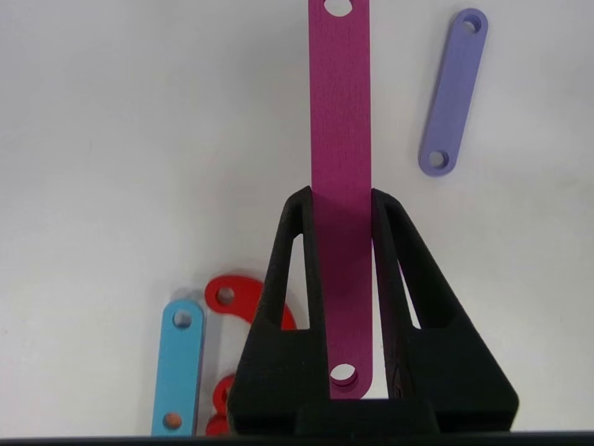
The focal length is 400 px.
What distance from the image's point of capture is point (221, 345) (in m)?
0.209

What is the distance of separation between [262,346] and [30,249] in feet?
0.625

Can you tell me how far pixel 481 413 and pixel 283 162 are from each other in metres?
0.163

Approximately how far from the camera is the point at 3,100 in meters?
0.215

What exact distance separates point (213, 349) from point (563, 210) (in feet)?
0.652

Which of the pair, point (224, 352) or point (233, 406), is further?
point (224, 352)

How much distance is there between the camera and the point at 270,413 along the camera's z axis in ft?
0.217

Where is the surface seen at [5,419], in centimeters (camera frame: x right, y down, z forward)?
(-15.1, 10.2, 21.3)

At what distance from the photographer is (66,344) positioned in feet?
0.697

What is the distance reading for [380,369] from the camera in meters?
0.198

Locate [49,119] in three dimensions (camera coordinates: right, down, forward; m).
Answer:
(-0.130, -0.055, 0.214)

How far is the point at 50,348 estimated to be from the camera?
21.3 centimetres

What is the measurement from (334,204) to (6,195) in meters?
0.188

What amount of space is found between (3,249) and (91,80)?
0.328 ft

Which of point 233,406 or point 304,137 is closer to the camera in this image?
point 233,406

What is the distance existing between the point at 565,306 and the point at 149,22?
0.268 meters

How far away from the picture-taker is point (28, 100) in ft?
0.703

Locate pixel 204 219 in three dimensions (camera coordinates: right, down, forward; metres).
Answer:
(-0.048, -0.002, 0.211)

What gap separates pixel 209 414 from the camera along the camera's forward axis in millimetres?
207

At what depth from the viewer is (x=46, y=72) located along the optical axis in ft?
0.703

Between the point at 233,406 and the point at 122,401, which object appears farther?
the point at 122,401
